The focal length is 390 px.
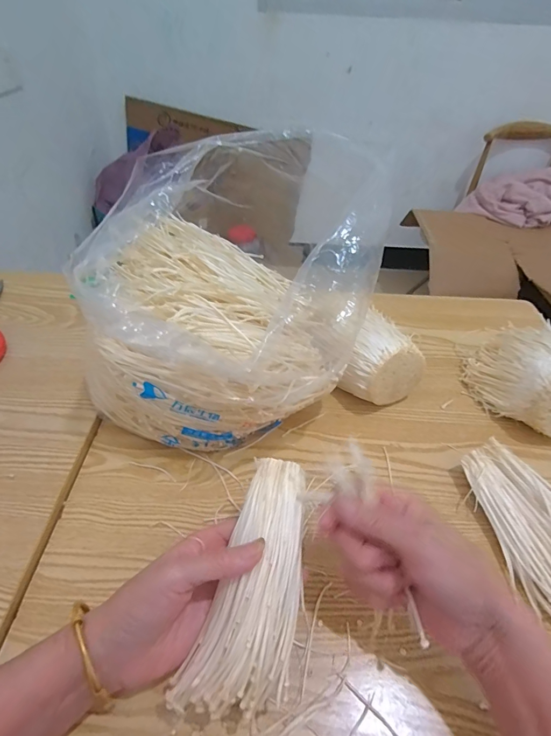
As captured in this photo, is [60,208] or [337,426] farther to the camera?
[60,208]

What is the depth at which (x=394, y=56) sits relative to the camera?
1.564m

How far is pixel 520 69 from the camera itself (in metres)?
1.560

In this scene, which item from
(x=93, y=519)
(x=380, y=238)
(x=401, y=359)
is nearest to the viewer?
(x=93, y=519)

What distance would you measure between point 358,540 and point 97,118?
5.864 feet

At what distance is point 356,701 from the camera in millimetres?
267

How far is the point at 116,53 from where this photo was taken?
1435 millimetres

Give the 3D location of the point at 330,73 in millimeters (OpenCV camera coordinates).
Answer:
(228, -1218, 1612)

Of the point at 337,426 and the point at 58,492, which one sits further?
the point at 337,426

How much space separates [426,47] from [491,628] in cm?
199.0

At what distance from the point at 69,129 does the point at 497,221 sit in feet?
5.557

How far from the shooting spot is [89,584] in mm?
319

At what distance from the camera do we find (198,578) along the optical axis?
243 millimetres

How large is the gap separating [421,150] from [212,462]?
6.391 ft

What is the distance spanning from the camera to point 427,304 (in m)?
0.627

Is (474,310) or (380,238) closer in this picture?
(474,310)

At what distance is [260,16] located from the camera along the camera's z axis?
1472 millimetres

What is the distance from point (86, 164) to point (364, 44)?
1.189m

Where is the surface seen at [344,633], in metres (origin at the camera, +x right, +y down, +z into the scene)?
(0.053, 0.202, 0.296)

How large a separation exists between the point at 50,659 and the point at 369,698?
0.685 feet

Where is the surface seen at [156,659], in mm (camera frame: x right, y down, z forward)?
(-75, 183, 246)

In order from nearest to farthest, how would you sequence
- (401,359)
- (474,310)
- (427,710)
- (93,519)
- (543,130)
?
1. (427,710)
2. (93,519)
3. (401,359)
4. (474,310)
5. (543,130)

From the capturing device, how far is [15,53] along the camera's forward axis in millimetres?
1106
